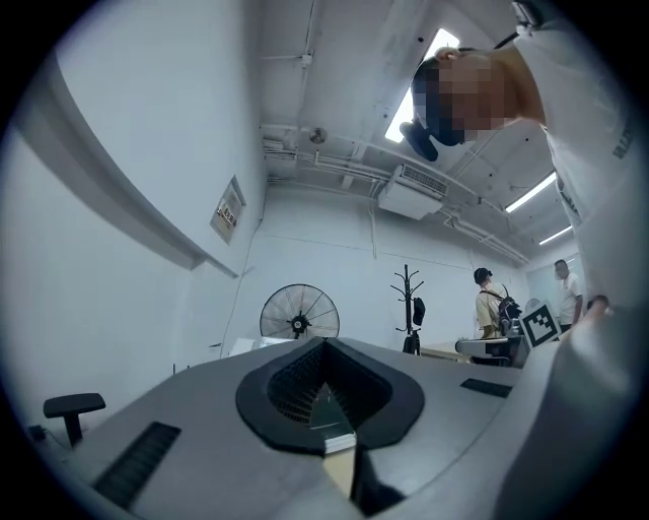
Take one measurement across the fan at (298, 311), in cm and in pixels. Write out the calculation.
True size ≈ 73.4 cm
Edges: (262, 311), (337, 311)
Apparent size = 337 − 262 = 75 px
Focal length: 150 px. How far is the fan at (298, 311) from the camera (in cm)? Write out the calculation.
Depth = focal length × true size ÷ apparent size = 150 × 73.4 ÷ 75 = 146.8 cm
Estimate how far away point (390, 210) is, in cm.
240.1
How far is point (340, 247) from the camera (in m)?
2.187
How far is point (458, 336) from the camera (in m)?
1.959
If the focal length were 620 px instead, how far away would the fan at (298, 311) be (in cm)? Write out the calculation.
Depth = focal length × true size ÷ apparent size = 620 × 73.4 ÷ 75 = 606.8 cm
